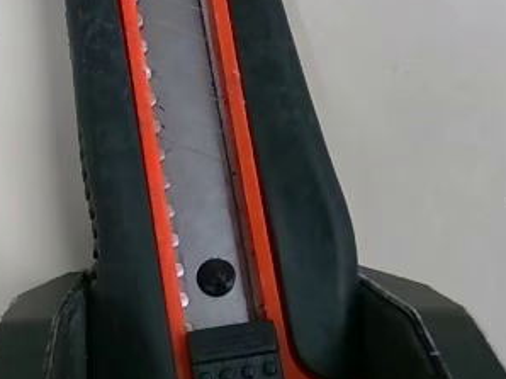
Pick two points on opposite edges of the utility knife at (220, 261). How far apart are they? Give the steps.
Real size ≈ 3.2 cm
Opposite edges: (95, 267), (354, 256)
Size in pixels = √((354 - 95)² + (267 - 256)²) = 259 px
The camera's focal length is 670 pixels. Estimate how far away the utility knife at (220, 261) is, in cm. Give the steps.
Distance from the camera = focal length · real size / size in pixels = 670 · 3.2 / 259 = 8.3 cm
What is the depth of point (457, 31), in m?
0.117
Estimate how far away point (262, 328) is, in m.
0.082
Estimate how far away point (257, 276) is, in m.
0.084
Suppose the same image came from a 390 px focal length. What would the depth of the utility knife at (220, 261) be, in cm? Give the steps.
Distance from the camera = focal length · real size / size in pixels = 390 · 3.2 / 259 = 4.8 cm
